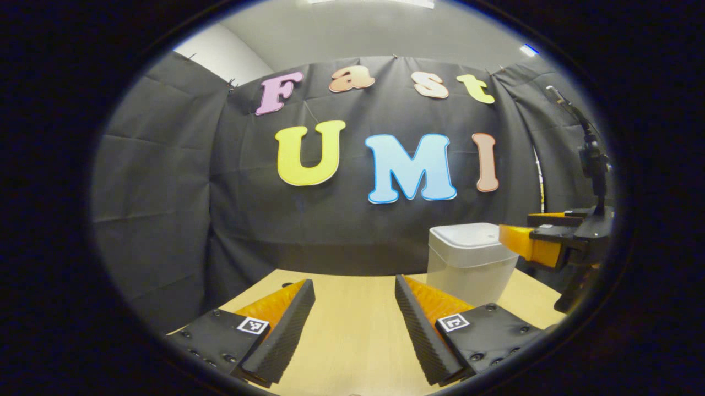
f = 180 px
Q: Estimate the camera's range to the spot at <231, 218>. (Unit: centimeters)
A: I'd estimate 80.5 centimeters.
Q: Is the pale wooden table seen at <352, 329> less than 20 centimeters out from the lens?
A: No.
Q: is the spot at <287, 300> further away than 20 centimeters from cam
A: No.
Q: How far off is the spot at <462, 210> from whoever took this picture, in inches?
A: The spot at <462, 210> sits about 26.8 inches away.
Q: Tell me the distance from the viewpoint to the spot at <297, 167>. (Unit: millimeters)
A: Approximately 756 millimeters.
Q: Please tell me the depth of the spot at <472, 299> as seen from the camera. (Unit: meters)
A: I'd estimate 0.282 meters.
